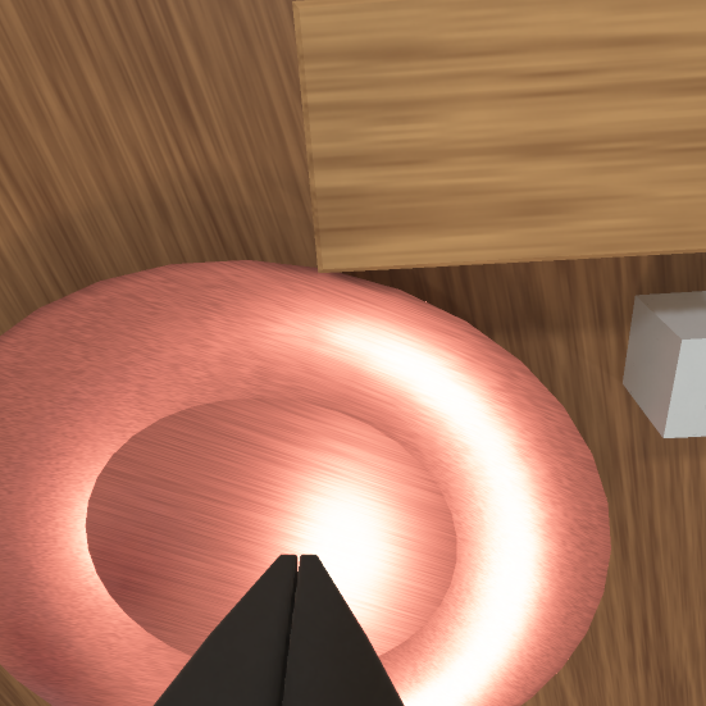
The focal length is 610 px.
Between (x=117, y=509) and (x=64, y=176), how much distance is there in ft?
0.43

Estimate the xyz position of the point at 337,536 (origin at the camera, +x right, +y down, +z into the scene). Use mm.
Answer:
(-6, 75, 248)

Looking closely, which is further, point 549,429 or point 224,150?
point 549,429

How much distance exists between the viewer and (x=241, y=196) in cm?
19.0

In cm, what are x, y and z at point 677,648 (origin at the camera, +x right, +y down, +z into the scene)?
(15.0, 13.7, 28.1)

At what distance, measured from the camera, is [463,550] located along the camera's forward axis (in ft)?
0.82

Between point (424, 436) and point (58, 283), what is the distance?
13.7 centimetres

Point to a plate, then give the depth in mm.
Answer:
(269,456), 231 mm

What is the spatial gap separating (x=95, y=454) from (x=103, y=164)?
0.11 m

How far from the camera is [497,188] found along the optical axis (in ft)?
0.45

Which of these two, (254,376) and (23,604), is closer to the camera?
(254,376)

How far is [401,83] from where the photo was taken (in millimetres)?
128

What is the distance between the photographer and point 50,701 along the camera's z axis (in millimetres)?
280

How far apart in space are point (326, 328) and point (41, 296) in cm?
9.9

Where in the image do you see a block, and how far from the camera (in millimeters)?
(673, 361), 178 millimeters

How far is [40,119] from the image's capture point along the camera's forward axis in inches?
7.13

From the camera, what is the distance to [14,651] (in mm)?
267

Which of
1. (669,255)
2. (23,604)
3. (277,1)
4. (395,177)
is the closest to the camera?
(395,177)

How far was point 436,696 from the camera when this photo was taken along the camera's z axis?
0.28 m
